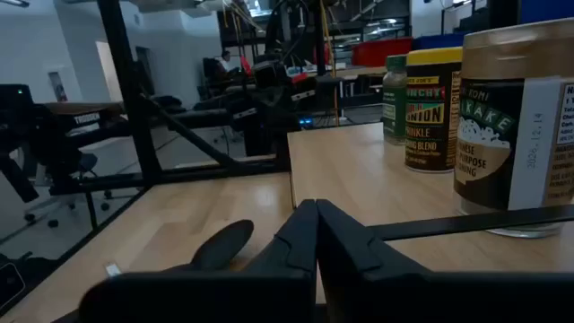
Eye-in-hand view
Compare the depth of the spot at pixel (443, 82) and the spot at pixel (37, 236). Which is farther?
A. the spot at pixel (37, 236)
B. the spot at pixel (443, 82)
=> A
How far from the camera would you say the spot at pixel (41, 33) is?
A. 0.49 m
B. 1.01 m
C. 2.07 m
D. 4.24 m
=> D
In this image, is the spot at pixel (179, 37) over 9.3 m away from the camera?
A. No
B. Yes
=> A
Which is at less depth: the spot at pixel (417, 169) or the spot at pixel (109, 213)?
A. the spot at pixel (109, 213)
B. the spot at pixel (417, 169)
=> B
